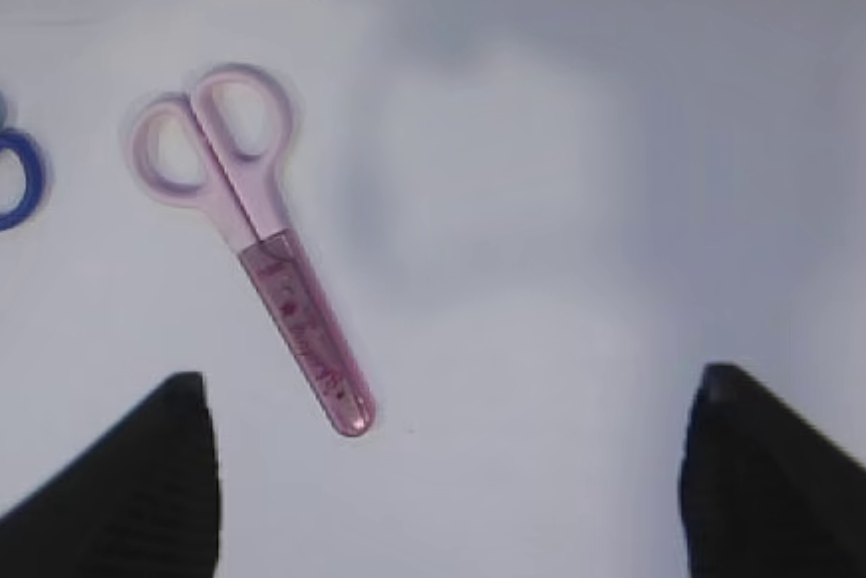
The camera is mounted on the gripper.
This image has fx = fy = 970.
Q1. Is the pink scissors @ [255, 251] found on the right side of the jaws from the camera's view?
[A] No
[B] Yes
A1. [A] No

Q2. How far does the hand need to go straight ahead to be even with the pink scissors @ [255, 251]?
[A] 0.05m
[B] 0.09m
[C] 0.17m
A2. [C] 0.17m

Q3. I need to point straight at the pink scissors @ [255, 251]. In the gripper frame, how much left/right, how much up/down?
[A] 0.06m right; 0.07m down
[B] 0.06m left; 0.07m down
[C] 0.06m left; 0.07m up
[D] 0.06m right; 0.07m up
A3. [B] 0.06m left; 0.07m down

